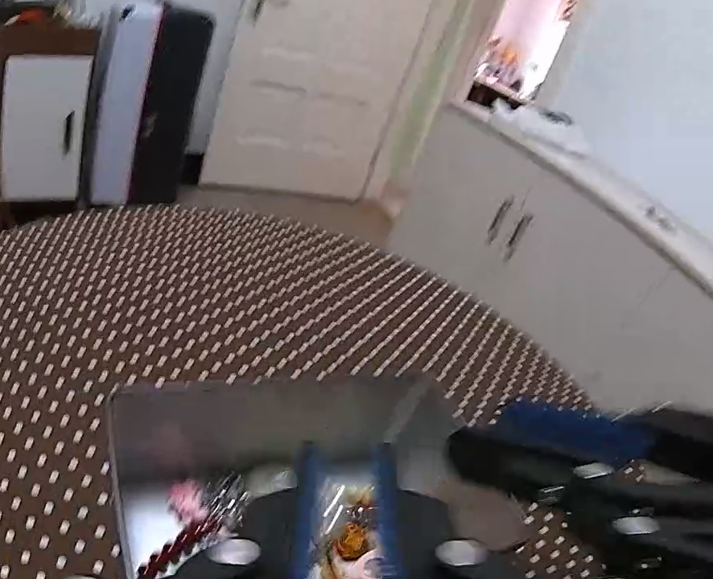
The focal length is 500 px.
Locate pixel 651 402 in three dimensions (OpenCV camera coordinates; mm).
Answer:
(559, 200, 798)

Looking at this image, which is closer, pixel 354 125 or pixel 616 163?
pixel 616 163

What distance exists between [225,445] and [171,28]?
1545 mm

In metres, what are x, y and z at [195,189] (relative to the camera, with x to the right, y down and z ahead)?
(-0.710, -0.454, 2.091)

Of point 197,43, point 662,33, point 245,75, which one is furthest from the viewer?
point 245,75

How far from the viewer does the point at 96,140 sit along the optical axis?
56.73 inches

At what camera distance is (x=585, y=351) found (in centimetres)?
93.7

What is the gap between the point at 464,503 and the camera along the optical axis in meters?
0.187

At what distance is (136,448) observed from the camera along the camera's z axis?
17.6cm

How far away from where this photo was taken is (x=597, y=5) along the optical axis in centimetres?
131.6

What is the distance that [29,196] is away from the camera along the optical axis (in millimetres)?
1295

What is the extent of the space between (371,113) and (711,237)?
1.631m

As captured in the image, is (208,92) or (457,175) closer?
(457,175)

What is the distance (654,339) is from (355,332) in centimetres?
71.6

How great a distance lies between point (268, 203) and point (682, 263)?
1.768m

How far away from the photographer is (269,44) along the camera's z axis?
1.860 metres

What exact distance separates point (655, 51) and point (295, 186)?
168.0cm

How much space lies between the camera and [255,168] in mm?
2195

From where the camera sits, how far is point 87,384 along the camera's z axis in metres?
0.233

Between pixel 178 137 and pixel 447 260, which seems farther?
pixel 178 137

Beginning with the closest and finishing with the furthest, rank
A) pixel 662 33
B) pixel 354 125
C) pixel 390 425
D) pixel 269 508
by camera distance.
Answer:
1. pixel 269 508
2. pixel 390 425
3. pixel 662 33
4. pixel 354 125

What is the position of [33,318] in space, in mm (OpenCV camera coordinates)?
(-196, 14, 254)

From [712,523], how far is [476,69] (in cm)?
269.1
